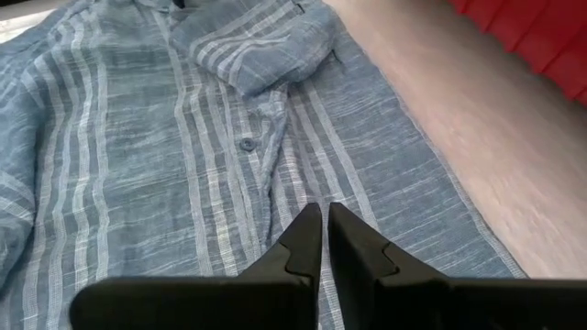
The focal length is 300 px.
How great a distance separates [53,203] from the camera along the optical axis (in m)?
0.23

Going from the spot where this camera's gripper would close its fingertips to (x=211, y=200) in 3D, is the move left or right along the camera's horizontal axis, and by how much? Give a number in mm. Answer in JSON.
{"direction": "left", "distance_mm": 73}

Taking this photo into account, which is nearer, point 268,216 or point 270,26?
point 268,216

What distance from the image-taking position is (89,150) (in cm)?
25.4

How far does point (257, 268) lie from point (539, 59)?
31.6 cm

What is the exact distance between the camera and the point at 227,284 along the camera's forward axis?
35mm

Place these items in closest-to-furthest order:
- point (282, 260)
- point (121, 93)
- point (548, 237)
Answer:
1. point (282, 260)
2. point (548, 237)
3. point (121, 93)

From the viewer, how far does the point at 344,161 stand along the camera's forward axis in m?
0.23

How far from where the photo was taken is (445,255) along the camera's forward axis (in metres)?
0.20

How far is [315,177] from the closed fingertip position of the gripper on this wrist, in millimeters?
120

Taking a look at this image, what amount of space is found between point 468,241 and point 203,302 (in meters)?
0.21

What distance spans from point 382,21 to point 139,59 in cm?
28.0

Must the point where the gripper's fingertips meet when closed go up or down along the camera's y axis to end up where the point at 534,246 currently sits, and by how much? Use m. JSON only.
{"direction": "down", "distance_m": 0.036}

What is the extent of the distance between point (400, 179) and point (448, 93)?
12.2 cm

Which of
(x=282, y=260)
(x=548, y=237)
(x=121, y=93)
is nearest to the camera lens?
(x=282, y=260)

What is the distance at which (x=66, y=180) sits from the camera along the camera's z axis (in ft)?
0.78

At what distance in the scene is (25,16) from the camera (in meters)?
0.38

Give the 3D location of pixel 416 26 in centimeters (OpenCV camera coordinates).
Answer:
(14.4, -16.4, 34.6)

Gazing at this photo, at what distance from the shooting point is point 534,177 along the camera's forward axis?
22.9 cm

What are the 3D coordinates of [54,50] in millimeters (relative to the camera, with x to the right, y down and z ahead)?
(-227, -110, 280)

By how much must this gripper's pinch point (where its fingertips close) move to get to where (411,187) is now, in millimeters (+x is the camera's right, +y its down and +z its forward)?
(76, -3, 110)

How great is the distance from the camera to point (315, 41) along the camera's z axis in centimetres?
28.7

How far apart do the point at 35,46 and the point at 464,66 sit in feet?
1.53

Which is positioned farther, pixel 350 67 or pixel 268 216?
pixel 350 67

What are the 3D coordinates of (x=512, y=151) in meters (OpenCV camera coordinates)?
(0.179, -0.012, 0.243)

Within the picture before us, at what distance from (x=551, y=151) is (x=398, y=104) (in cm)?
12.6
